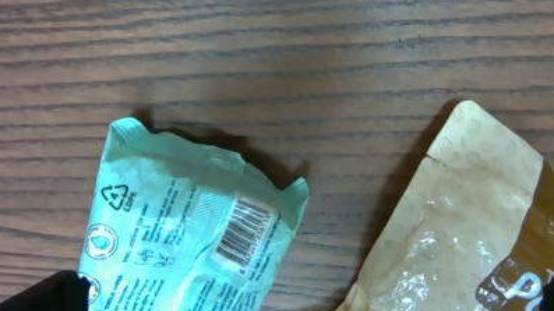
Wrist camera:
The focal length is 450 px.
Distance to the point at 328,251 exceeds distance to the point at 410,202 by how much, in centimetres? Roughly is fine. 3
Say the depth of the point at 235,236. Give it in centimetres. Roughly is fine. 17
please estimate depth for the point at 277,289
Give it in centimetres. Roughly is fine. 20
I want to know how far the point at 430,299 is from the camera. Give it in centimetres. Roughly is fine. 17
